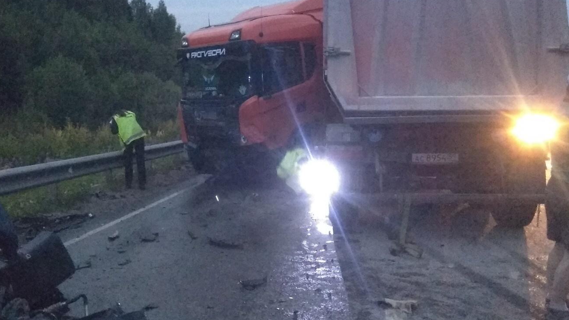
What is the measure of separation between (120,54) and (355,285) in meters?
50.3

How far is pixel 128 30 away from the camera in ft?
196

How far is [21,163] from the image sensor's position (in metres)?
16.4

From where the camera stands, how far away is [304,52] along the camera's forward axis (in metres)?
12.4

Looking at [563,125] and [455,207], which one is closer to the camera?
[563,125]

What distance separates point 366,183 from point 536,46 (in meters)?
2.54

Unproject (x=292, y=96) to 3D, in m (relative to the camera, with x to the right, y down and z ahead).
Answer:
(0.14, -1.13, 12.17)

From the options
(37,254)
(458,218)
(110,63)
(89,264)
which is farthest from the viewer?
(110,63)

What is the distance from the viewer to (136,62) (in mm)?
54139

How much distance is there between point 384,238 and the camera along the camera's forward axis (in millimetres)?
8063

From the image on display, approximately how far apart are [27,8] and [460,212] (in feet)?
172

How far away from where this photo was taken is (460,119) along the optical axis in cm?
757

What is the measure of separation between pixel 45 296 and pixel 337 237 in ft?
13.1

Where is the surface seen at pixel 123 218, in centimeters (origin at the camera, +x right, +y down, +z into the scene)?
(-229, 83, 954)

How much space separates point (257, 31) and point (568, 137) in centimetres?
759

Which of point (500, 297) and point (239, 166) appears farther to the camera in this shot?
point (239, 166)

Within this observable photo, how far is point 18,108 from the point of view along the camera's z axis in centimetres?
3641

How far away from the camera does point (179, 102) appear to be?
1378cm

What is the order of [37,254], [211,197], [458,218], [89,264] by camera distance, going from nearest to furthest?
[37,254] → [89,264] → [458,218] → [211,197]

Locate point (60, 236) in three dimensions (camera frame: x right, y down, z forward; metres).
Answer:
(-2.79, 0.96, 8.37)

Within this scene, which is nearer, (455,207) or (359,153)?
(359,153)

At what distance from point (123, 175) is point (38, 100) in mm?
24357

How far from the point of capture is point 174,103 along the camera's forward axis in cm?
3583
